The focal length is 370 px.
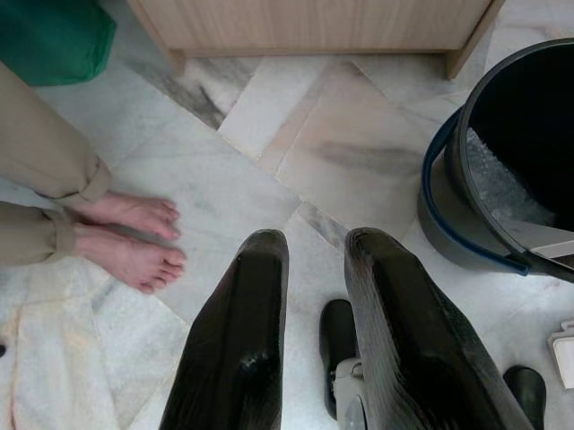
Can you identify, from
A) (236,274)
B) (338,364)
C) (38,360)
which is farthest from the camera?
(38,360)

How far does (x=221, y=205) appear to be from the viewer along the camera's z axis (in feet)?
2.350

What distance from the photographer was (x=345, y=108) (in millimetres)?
741

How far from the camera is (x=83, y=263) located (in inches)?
28.26

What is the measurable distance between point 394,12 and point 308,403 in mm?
659

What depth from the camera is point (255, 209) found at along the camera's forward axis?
27.96 inches

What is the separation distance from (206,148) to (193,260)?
226mm

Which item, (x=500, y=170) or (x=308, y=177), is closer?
(x=500, y=170)

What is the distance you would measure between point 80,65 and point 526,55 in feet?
2.695

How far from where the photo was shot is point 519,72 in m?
0.452

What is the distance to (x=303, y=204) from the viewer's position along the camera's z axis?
70.6cm

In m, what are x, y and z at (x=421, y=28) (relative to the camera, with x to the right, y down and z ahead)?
(0.222, -0.308, 0.607)

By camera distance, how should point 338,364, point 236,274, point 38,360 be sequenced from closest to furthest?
1. point 236,274
2. point 338,364
3. point 38,360

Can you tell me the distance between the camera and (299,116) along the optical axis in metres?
0.743

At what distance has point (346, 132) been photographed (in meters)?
0.731

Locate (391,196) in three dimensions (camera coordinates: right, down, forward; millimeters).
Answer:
(198, -31, 700)

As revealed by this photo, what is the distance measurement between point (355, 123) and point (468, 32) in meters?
0.241

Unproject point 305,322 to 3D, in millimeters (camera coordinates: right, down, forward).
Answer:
(32, 197, 659)

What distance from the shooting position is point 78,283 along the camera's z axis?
0.710 meters

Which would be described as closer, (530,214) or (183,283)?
(530,214)

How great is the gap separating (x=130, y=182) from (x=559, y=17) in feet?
3.087

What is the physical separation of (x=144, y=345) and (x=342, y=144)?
533mm

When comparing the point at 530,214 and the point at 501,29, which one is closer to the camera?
the point at 530,214
